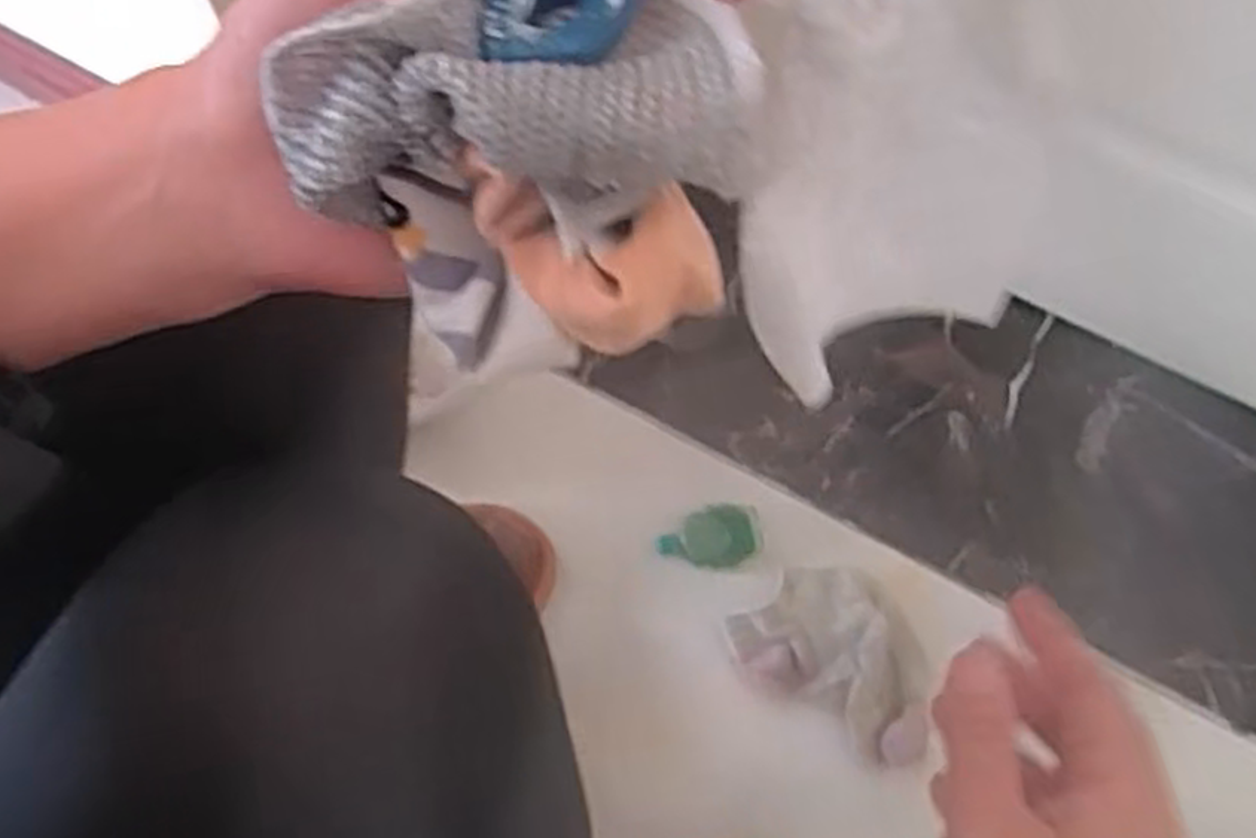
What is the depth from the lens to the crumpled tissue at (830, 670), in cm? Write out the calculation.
Edge pixels: (726, 618), (925, 754)
Physical size across the view ≈ 14.1 cm
Size in the image = √((925 - 726)² + (754 - 618)²) = 241 px
Focal length ≈ 1110 px
Depth = focal length · physical size / size in the image = 1110 · 14.1 / 241 = 64.9 cm
